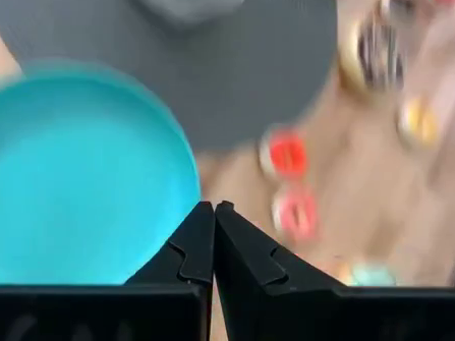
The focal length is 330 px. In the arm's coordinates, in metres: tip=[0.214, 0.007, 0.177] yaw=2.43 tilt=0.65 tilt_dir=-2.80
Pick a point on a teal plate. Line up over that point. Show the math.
Teal plate: pixel (58, 191)
Where the gripper would land: (125, 226)
Offset right in the picture ≈ -0.054 m
Offset up in the picture ≈ 0.026 m
Picture right, in the arm's axes = (cos(yaw), sin(yaw)) = (cos(2.43), sin(2.43)) = (-0.757, 0.653)
Picture up, in the arm's axes = (-sin(yaw), cos(yaw)) = (-0.653, -0.757)
Move = offset right × picture right + offset up × picture up = -0.054 × (-0.757, 0.653) + 0.026 × (-0.653, -0.757) = (0.024, -0.055) m
Goal = tip + move = (0.214, 0.007) + (0.024, -0.055) = (0.238, -0.048) m
Length of the move = √(0.024² + (-0.055)²) = 0.060 m
Already lined up (within 0.02 m)? 0.060 ≥ 0.02, so no
